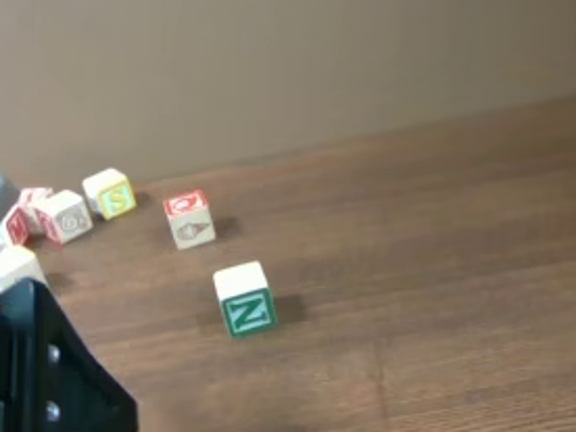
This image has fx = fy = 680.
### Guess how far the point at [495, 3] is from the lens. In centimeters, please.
Depth: 58.5 cm.

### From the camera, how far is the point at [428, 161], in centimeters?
56.6 cm from the camera.

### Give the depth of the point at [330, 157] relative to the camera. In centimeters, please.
60.9 cm.

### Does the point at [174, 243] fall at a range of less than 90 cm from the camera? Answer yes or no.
yes

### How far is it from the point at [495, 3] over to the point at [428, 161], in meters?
About 0.160 m.

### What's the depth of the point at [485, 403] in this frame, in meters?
0.334 m, roughly.

